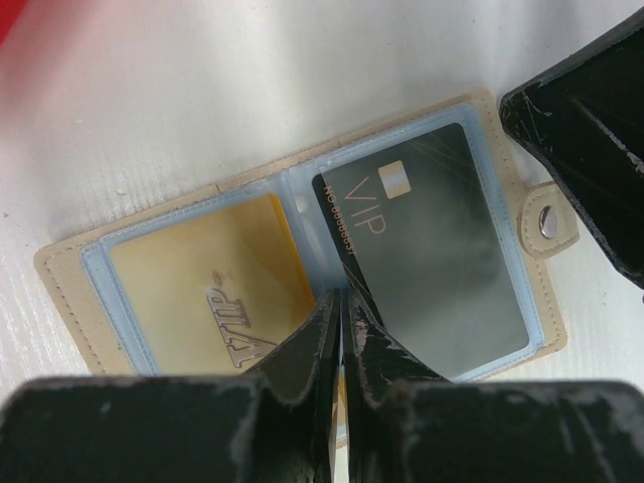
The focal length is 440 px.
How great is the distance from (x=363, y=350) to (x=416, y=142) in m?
0.084

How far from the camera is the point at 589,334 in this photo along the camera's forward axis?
0.169 m

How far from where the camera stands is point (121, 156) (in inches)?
5.59

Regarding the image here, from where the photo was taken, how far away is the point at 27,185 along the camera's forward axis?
14.0 centimetres

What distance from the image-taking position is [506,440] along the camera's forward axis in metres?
0.029

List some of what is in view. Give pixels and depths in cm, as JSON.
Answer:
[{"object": "card holder", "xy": [62, 277], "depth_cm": 14.3}, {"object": "gold card", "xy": [205, 292], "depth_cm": 14.3}, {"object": "dark grey card", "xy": [428, 253], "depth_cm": 15.0}]

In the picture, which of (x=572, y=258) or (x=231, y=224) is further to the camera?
(x=572, y=258)

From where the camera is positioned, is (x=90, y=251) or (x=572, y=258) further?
(x=572, y=258)

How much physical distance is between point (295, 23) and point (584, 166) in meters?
0.101

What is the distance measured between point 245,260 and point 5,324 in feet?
0.258

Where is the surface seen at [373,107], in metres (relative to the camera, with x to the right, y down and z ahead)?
(0.018, -0.047, 0.150)

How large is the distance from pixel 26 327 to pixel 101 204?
46 millimetres

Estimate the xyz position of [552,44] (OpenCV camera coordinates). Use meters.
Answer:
(0.086, -0.073, 0.155)

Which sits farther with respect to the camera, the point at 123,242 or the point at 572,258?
the point at 572,258

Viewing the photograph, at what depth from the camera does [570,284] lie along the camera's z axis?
0.165 meters

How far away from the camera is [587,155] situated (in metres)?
0.119

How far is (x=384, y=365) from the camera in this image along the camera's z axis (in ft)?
0.262

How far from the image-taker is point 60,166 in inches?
5.51
